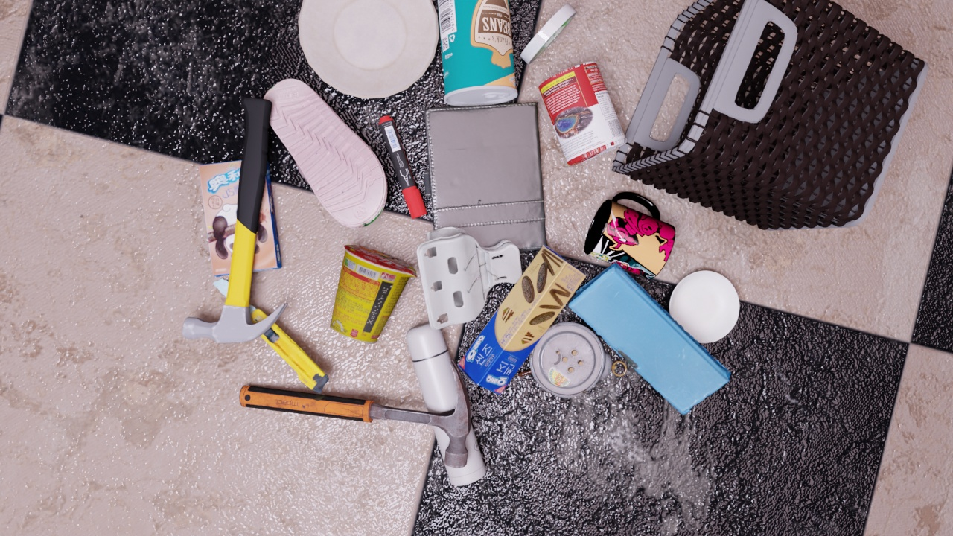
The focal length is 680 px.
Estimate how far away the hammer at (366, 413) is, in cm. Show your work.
Edge pixels: (243, 406), (461, 380)
Real size parallel to the image plane: about 29.4 cm
Size in pixels = sqrt((461 - 243)^2 + (406 - 380)^2) = 220 px
Depth = focal length * real size / size in pixels = 680 * 29.4 / 220 = 90.9 cm
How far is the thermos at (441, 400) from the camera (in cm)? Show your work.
Edge pixels: (422, 325), (471, 483)
Real size parallel to the image plane: about 22.9 cm
Size in pixels = sqrt((471 - 422)^2 + (483 - 325)^2) = 165 px
Depth = focal length * real size / size in pixels = 680 * 22.9 / 165 = 94.4 cm
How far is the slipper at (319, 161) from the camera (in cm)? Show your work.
Edge pixels: (282, 80), (375, 219)
Real size parallel to the image plane: about 22.6 cm
Size in pixels = sqrt((375 - 282)^2 + (219 - 80)^2) = 167 px
Depth = focal length * real size / size in pixels = 680 * 22.6 / 167 = 92.0 cm
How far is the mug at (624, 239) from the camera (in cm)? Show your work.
Edge pixels: (593, 217), (673, 245)
Real size parallel to the image plane: about 11.9 cm
Size in pixels = sqrt((673 - 593)^2 + (245 - 217)^2) = 85 px
Depth = focal length * real size / size in pixels = 680 * 11.9 / 85 = 95.2 cm
